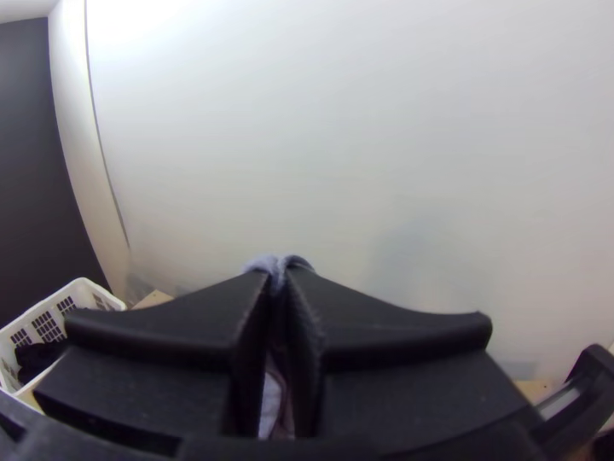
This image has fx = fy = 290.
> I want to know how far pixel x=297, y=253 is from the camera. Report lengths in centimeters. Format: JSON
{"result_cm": 72.7}
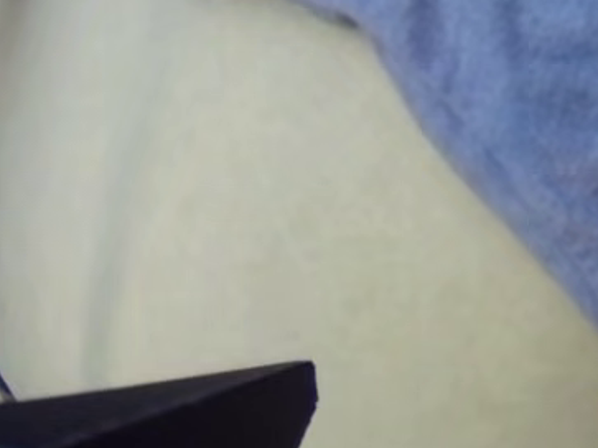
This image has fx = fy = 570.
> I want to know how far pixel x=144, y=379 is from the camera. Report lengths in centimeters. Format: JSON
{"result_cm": 26.0}
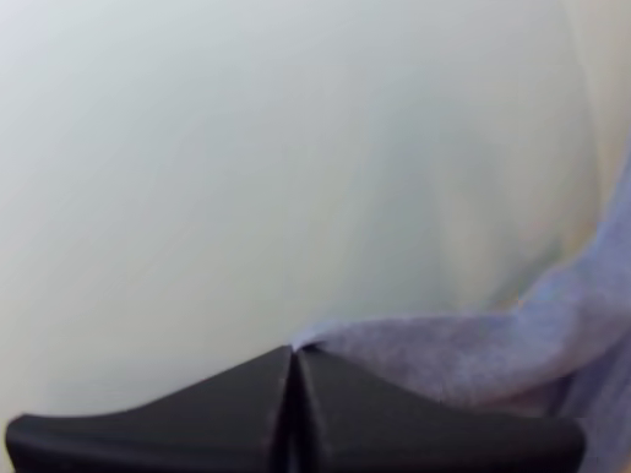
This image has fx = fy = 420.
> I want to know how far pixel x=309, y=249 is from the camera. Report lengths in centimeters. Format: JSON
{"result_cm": 58.1}
